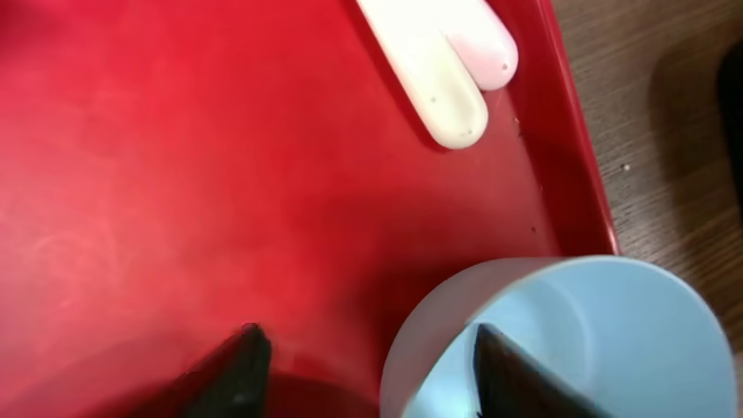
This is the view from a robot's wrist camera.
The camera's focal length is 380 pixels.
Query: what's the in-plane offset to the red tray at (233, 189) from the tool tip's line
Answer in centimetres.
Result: 5 cm left, then 2 cm up.
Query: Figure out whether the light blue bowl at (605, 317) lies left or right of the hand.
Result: Right.
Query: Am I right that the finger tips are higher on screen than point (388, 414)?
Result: Yes.
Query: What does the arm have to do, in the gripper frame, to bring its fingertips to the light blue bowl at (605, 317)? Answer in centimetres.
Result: 9 cm right, then 3 cm down, then 4 cm forward.
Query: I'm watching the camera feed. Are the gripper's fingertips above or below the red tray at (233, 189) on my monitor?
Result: Below.
